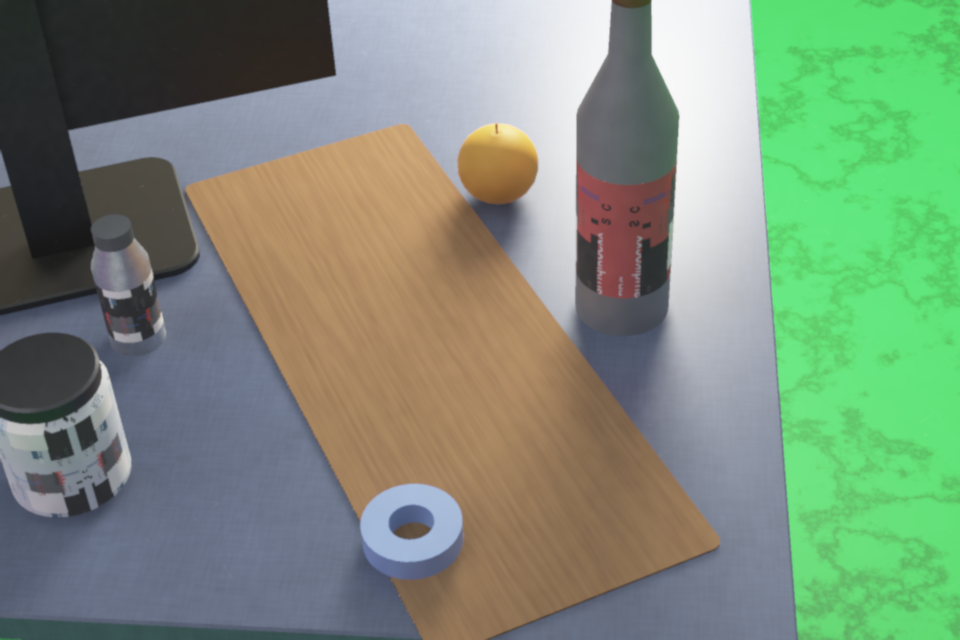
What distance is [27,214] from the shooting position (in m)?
1.306

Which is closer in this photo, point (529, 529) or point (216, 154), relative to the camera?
point (529, 529)

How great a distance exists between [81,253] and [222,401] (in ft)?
0.734

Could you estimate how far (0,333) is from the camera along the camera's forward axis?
1.281m

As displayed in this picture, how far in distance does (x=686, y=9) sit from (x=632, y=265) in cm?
50.9

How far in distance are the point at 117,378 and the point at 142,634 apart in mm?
246

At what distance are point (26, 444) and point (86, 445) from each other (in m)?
0.040

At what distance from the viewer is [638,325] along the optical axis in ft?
4.086

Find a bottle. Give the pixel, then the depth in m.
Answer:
(126, 288), 1.208 m

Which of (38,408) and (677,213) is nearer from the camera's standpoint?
(38,408)

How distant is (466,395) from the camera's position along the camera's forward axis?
1.204m

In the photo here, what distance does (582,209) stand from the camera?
119.2cm

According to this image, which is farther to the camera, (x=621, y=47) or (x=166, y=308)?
(x=166, y=308)

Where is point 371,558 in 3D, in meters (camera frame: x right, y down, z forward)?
(-0.074, 0.164, 1.078)

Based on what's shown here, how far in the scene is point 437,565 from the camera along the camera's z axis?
1.071 meters

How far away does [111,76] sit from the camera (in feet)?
4.195

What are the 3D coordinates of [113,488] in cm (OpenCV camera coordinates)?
(-26.4, 12.1, 113.0)

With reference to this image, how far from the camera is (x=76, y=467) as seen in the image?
43.08 inches
